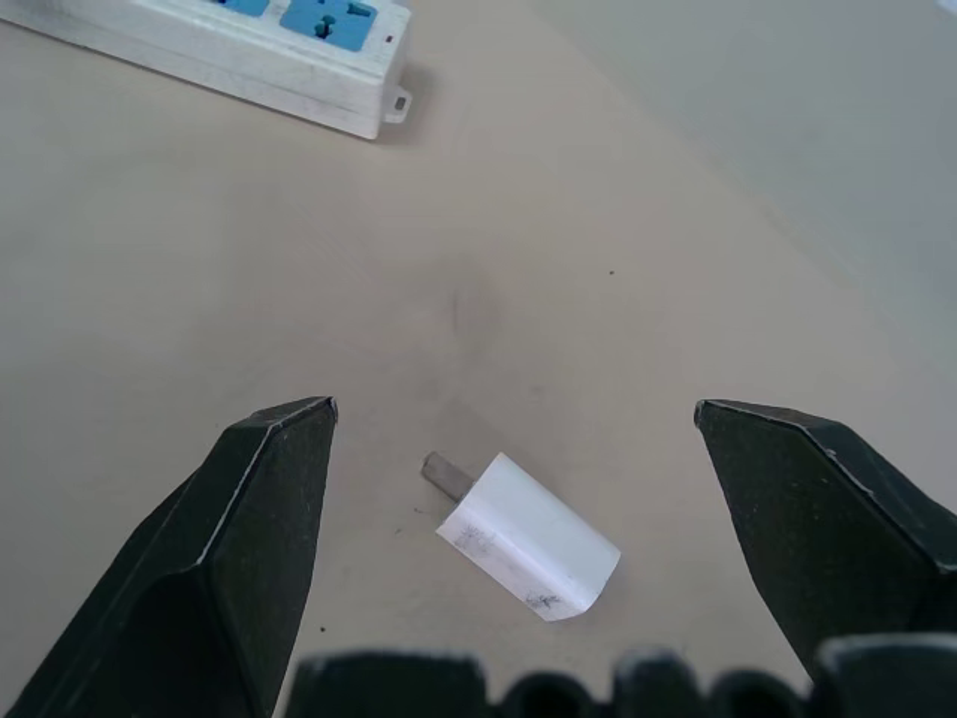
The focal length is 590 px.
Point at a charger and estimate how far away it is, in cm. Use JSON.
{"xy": [527, 540], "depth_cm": 16.4}
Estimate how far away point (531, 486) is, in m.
0.170
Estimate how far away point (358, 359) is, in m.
0.211
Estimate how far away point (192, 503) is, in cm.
6.4
